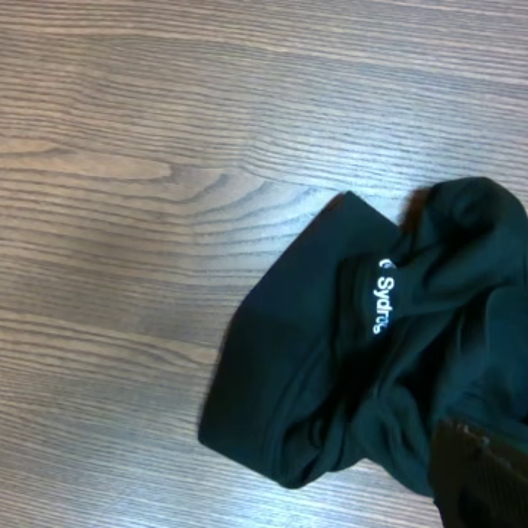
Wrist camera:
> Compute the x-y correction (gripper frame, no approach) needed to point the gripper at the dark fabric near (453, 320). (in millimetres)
151 right; 85 down
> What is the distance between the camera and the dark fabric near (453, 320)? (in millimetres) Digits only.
289
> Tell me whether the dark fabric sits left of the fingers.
no
